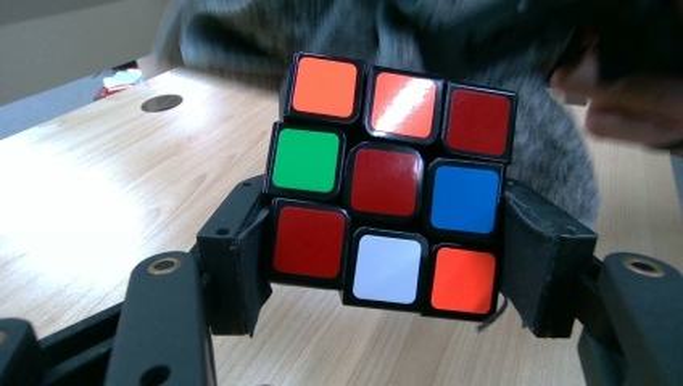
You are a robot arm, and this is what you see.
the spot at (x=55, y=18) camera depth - 127cm.
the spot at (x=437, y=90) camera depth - 9cm.
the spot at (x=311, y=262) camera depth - 8cm.
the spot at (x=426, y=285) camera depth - 8cm.
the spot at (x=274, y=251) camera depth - 9cm.
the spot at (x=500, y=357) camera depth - 18cm.
